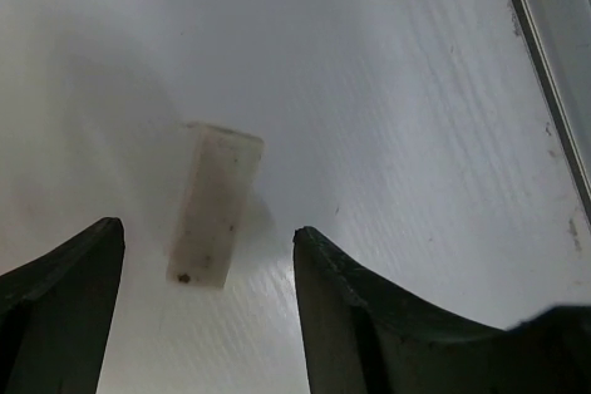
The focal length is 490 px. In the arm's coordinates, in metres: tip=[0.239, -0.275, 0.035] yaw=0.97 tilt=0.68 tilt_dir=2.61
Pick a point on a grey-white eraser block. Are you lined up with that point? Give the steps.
Grey-white eraser block: at (216, 203)
Going straight down, the gripper lands at: (209, 222)
Error right in the picture ≈ 0.002 m
Error up in the picture ≈ 0.006 m
Picture right, in the arm's axes = (cos(yaw), sin(yaw)) = (cos(0.97), sin(0.97)) = (0.565, 0.825)
Picture up, in the arm's axes = (-sin(yaw), cos(yaw)) = (-0.825, 0.565)
Move = error right × picture right + error up × picture up = 0.002 × (0.565, 0.825) + 0.006 × (-0.825, 0.565) = (-0.004, 0.005) m
Target = tip + move = (0.239, -0.275) + (-0.004, 0.005) = (0.235, -0.270) m
Length of the move = √((-0.004)² + 0.005²) = 0.006 m
Lined up (within 0.02 m)? 0.006 < 0.02, so yes
